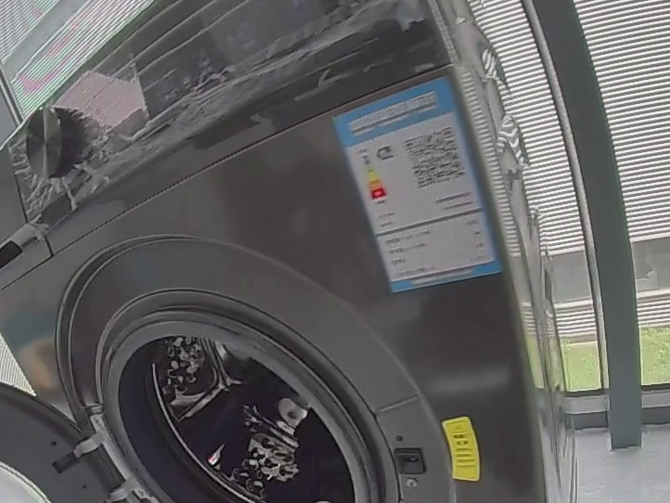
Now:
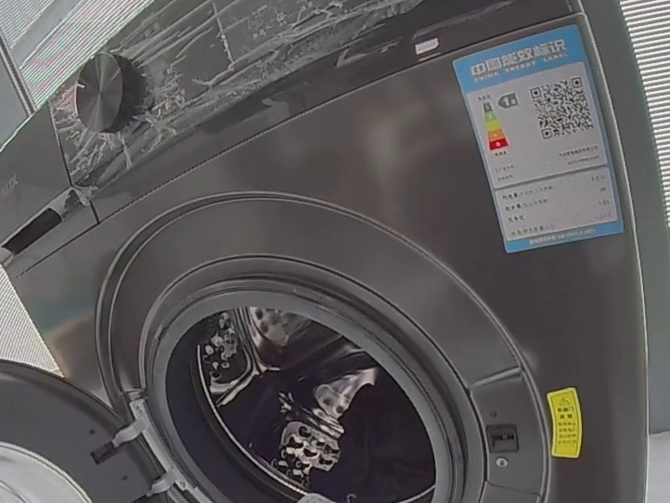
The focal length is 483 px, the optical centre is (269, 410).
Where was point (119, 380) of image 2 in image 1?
[80, 396]
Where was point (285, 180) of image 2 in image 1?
[202, 225]
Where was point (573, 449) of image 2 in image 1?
[472, 473]
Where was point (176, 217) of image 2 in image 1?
[116, 254]
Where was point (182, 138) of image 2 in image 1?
[115, 185]
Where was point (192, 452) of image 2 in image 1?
[146, 464]
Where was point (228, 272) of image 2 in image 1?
[163, 303]
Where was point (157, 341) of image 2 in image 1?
[108, 362]
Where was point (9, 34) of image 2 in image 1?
[2, 46]
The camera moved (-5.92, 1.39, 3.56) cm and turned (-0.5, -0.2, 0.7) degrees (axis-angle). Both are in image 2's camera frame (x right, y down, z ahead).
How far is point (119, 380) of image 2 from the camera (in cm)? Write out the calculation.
Match in image 1: (80, 396)
Lens distortion: too large to triangulate
Depth ≈ 53.7 cm
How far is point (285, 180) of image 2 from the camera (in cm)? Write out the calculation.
Match in image 1: (202, 225)
Lens distortion: too large to triangulate
Depth ≈ 29.6 cm
